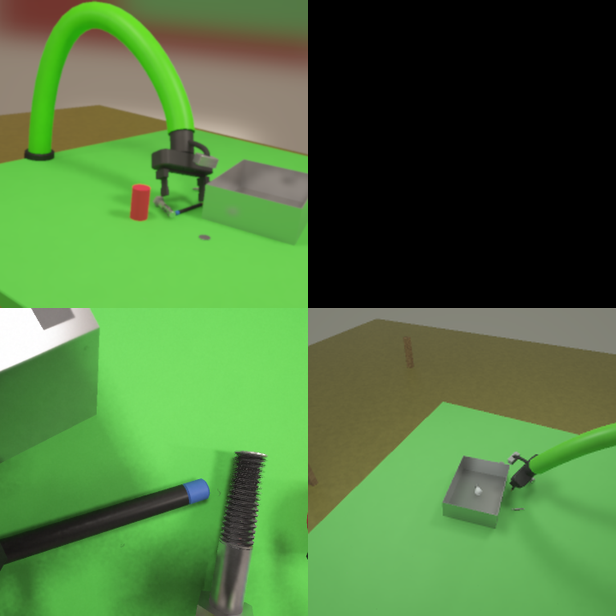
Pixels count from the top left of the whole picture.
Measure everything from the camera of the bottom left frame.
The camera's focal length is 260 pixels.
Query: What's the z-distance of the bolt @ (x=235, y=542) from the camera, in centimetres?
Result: That's 11.5 cm.
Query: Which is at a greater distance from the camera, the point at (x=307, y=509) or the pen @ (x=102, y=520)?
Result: The point at (x=307, y=509) lies farther out.
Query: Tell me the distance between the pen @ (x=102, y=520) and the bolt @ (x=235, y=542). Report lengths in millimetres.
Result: Around 60 mm, point to point.
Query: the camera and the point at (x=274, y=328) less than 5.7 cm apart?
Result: No
